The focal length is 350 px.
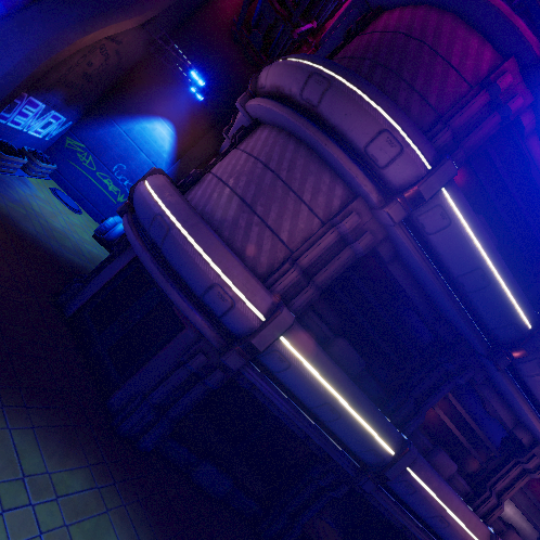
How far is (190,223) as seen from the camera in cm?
746

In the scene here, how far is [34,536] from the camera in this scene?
15.6 feet

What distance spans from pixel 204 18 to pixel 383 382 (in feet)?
64.4

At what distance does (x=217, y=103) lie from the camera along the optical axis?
63.6 feet

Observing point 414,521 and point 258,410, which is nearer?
point 258,410

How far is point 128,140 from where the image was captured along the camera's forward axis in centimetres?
1878

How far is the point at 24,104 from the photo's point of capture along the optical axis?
13.3 m

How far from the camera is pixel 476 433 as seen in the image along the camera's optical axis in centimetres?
1086

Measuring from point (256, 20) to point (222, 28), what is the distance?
3136 millimetres

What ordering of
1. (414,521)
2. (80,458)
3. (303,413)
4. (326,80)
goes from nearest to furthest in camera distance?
(80,458) → (326,80) → (303,413) → (414,521)

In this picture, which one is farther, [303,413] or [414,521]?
[414,521]

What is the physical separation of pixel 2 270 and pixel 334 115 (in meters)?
8.98

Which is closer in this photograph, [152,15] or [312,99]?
[312,99]

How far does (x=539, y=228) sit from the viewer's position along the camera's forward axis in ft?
32.1

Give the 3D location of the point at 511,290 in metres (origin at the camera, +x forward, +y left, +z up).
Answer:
(8.43, -5.81, -0.49)

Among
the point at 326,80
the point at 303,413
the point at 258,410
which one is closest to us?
the point at 326,80

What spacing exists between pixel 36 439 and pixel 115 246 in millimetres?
5257

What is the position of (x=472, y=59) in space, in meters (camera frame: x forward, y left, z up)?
(8.30, -4.73, 4.93)

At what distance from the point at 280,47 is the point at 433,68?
30.6ft

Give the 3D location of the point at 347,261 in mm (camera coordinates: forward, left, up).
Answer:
(8281, -1839, 188)

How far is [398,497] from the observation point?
9602 mm

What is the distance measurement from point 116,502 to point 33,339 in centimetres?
400

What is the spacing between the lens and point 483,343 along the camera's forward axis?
8969mm
